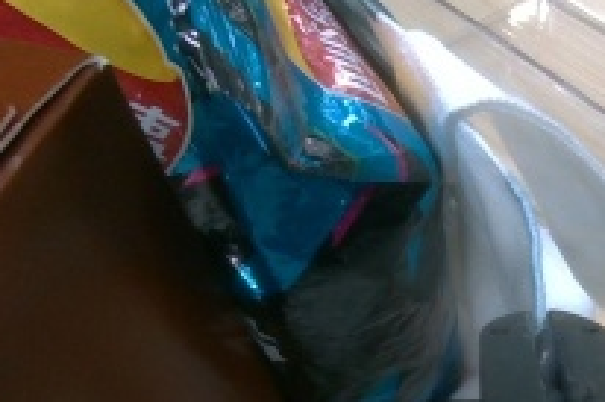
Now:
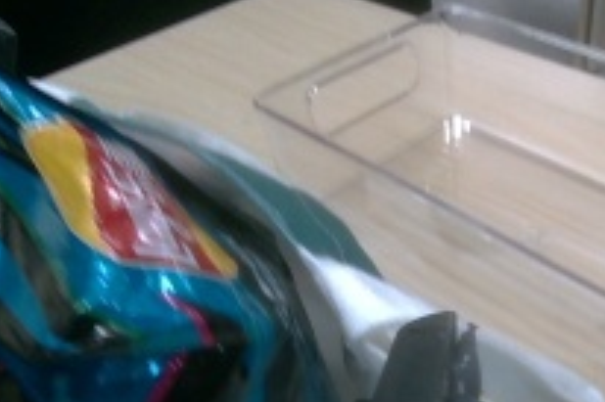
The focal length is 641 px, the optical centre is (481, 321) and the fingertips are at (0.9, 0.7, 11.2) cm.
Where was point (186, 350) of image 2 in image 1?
[384, 182]
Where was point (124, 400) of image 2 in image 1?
[316, 224]
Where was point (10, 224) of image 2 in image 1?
[259, 35]
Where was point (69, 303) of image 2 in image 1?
[302, 117]
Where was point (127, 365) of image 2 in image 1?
[328, 189]
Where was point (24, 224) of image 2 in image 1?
[265, 38]
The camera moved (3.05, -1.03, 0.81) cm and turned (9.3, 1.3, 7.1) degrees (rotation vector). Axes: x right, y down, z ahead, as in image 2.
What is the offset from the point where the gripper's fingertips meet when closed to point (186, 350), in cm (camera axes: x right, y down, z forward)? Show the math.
Same point in image 1: (384, 182)
Lens distortion: small
Without the rotation = (384, 182) rotated by (-9.3, -1.3, -7.1) degrees = (361, 301)
Parallax in x = 361 − 186 = 175 px
Pixels from centre = 361 − 481 = -120 px
Depth = (focal length × move right − pixels from centre × move ahead) / parallax = (641 × 3.05 − (-120) × 0.81) / 175 = (1955.05 − (-97.2)) / 175 = 2052.25 / 175 = 11.7 cm
Right of the camera = (x − centre x) × depth / focal length = (186 − 481) × 11.7 / 641 = -5.4 cm
Down from the camera = (y − centre y) × depth / focal length = (350 − 321) × 11.7 / 641 = 0.5 cm
Offset = (right, down, depth) − fingertips = (-5.4, 0.5, 11.7) − (0.9, 0.7, 11.2) = (-6.3, -0.2, 0.5) cm
Is that point where the fingertips would close? no
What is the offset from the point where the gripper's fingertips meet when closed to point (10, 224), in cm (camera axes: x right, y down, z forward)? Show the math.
Same point in image 1: (259, 35)
Lens distortion: small
Without the rotation = (259, 35) rotated by (-9.3, -1.3, -7.1) degrees = (229, 179)
Parallax in x = 229 − 10 = 219 px
Pixels from centre = 229 − 481 = -252 px
Depth = (focal length × move right − pixels from centre × move ahead) / parallax = (641 × 3.05 − (-252) × 0.81) / 219 = (1955.05 − (-204.12)) / 219 = 2159.17 / 219 = 9.9 cm
Right of the camera = (x − centre x) × depth / focal length = (10 − 481) × 9.9 / 641 = -7.3 cm
Down from the camera = (y − centre y) × depth / focal length = (224 − 321) × 9.9 / 641 = -1.5 cm
Offset = (right, down, depth) − fingertips = (-7.3, -1.5, 9.9) − (0.9, 0.7, 11.2) = (-8.2, -2.2, -1.3) cm
Is that point where the fingertips would close? no
